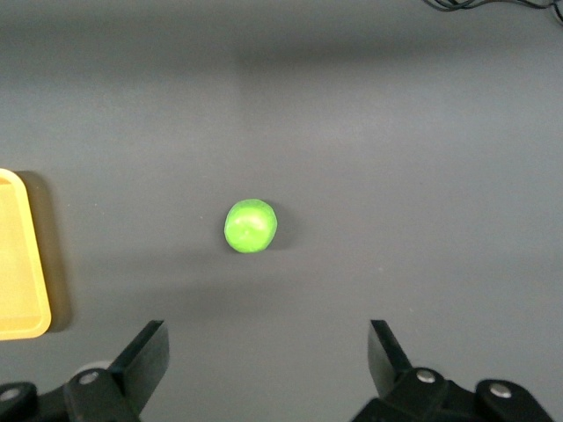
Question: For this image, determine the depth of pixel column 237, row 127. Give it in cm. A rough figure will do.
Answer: ~51 centimetres.

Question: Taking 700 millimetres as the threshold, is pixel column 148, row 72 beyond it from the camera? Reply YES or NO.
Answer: NO.

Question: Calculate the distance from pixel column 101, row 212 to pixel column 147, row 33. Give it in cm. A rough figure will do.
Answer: ~28 centimetres.

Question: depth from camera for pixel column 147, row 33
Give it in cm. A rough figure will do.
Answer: ~49 centimetres.

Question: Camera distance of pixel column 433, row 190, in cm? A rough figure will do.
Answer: ~52 centimetres.

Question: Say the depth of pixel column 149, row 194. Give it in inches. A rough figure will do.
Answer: ~21 inches.

